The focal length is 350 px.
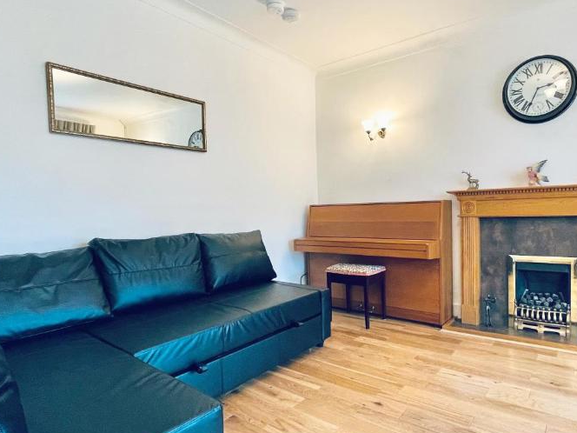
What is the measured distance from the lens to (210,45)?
321cm

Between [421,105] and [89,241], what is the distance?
3.14 m

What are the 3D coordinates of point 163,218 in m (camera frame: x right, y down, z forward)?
(-0.97, 0.02, 2.90)

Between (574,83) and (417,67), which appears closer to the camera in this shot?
(574,83)

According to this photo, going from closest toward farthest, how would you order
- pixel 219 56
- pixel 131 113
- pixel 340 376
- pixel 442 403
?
pixel 442 403
pixel 340 376
pixel 131 113
pixel 219 56

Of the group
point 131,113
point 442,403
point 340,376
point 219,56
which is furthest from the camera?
point 219,56

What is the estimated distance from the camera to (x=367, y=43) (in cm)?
344

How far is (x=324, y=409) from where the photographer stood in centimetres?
188

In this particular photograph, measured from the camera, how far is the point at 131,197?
8.94 ft

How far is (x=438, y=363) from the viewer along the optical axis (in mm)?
2328

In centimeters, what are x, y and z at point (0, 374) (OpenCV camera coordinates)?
(-66, 37, 87)

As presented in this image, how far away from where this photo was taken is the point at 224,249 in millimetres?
2826

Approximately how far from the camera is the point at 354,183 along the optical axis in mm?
3998

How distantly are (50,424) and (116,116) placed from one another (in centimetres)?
208

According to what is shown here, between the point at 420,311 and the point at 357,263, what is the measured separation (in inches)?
32.0

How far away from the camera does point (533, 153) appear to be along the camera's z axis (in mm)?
2807

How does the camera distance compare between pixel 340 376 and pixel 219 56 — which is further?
pixel 219 56

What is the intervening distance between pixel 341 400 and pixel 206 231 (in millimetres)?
1827

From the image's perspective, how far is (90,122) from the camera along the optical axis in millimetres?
2518

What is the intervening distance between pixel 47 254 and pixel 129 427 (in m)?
1.39

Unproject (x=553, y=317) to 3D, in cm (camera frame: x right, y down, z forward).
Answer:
(225, 86, 272)

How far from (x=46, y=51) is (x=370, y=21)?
242 centimetres

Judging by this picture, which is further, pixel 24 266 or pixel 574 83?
pixel 574 83
